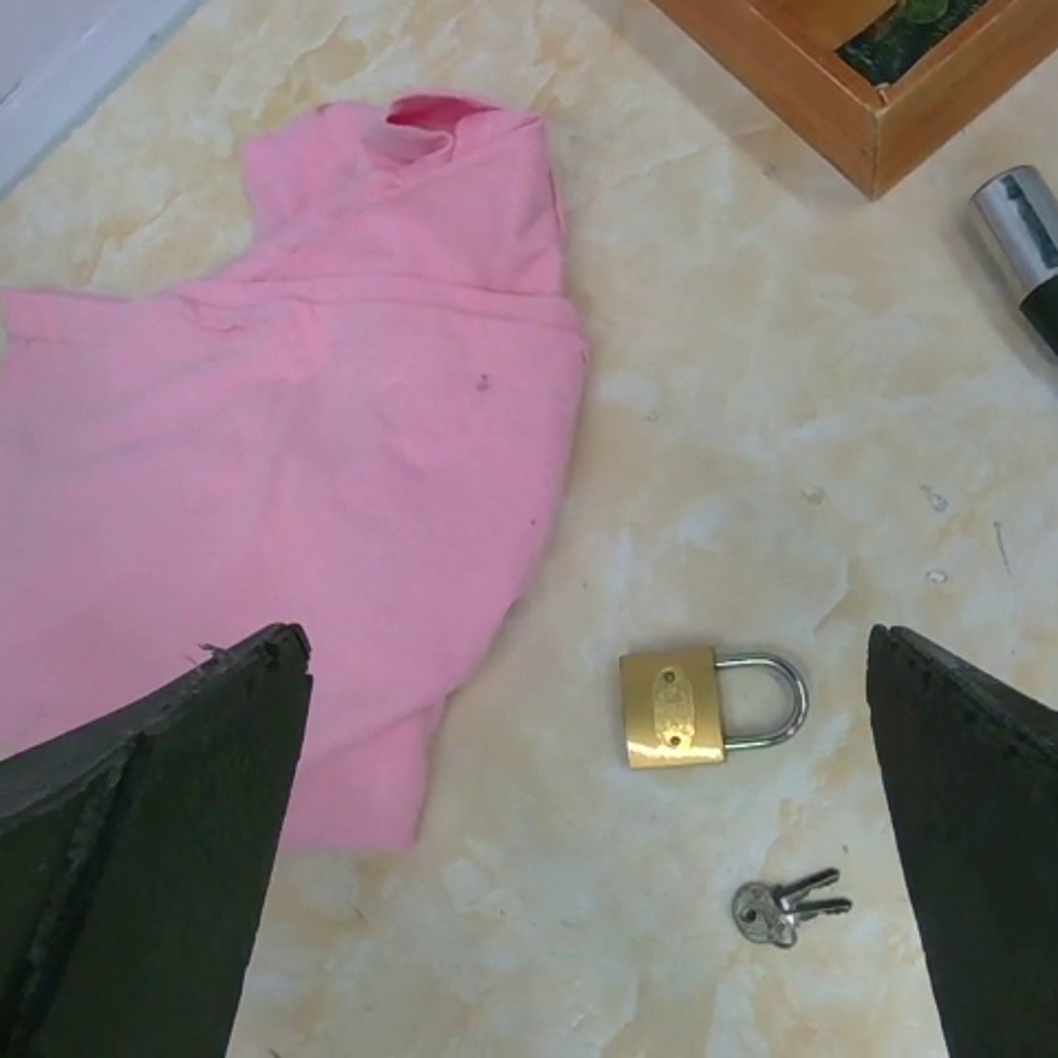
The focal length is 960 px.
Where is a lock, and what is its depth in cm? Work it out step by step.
Location: (677, 737)
Endpoints: (625, 712), (807, 696)
Size in pixels = √((807 − 625)² + (712 − 696)²) = 183 px
True size ≈ 5.8 cm
Distance from the camera = focal length × true size / size in pixels = 960 × 5.8 / 183 = 30.4 cm
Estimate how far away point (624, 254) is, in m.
0.354
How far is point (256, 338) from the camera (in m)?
0.362
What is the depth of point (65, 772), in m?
0.088
